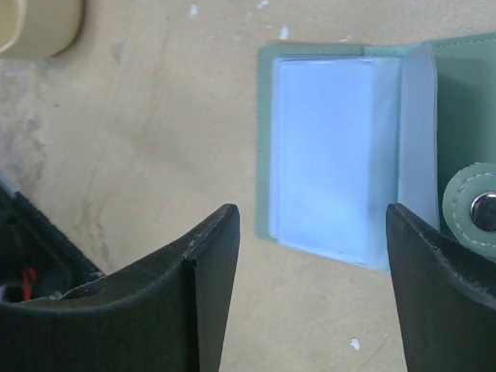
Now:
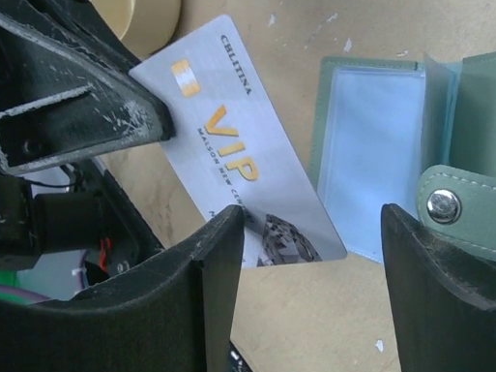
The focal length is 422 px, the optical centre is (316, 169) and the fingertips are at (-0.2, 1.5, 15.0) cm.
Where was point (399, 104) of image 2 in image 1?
[361, 93]
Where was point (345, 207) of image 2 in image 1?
[301, 206]
